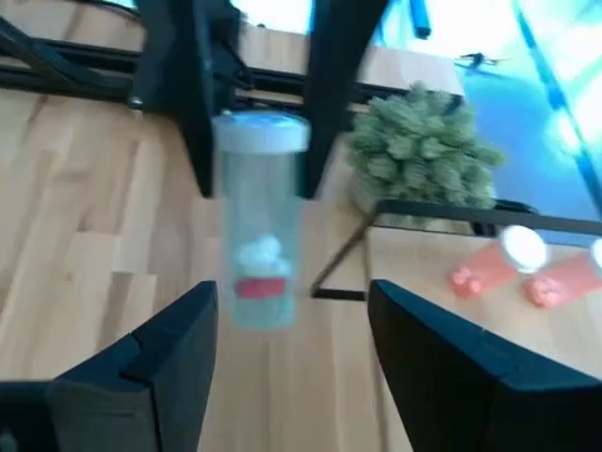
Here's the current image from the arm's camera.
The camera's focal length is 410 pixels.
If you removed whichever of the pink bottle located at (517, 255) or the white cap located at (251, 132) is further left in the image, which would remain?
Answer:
The pink bottle.
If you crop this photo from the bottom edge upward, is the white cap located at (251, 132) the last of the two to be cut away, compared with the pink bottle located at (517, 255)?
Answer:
Yes.
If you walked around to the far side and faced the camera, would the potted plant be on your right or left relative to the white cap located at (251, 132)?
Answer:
Left.
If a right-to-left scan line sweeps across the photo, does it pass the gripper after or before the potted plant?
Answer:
After.
